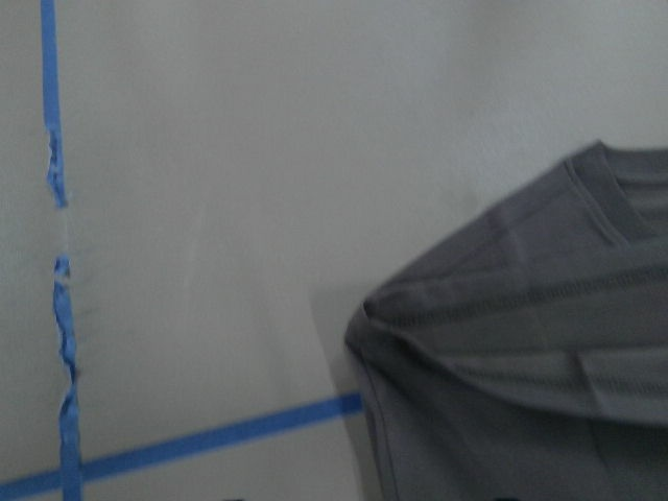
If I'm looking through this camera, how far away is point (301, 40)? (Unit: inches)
12.2 inches.
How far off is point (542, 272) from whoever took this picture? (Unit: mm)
250 millimeters.
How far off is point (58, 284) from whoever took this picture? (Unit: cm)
26.0 centimeters.
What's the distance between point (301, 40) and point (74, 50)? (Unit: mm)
148 millimeters.
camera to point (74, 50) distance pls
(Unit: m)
0.315 meters.
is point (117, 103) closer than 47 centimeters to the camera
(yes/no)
Yes.
